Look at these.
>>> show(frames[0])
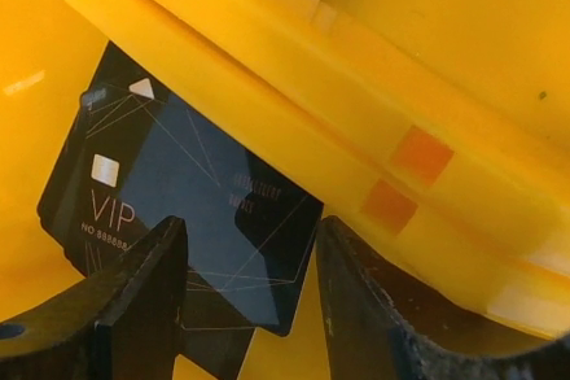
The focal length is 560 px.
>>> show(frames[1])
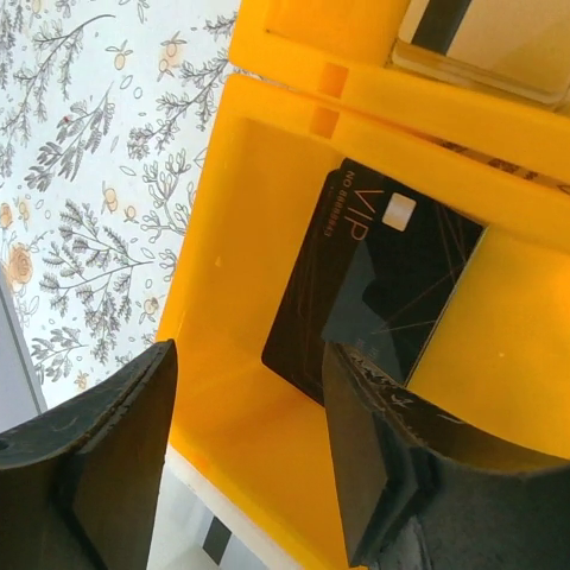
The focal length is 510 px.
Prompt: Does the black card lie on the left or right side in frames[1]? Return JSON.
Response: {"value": "right"}

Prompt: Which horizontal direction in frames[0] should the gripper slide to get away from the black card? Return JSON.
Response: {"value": "right"}

